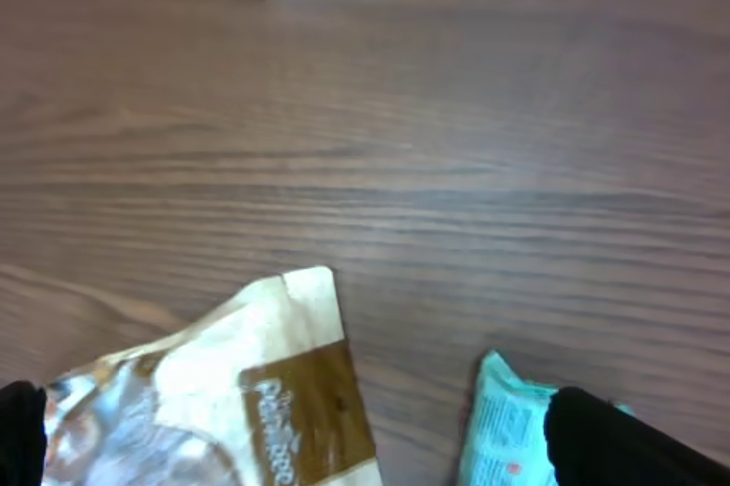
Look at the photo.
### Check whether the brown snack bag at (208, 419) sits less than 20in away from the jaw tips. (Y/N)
Y

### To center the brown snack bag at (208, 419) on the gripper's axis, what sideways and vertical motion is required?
left 2.2in; down 5.1in

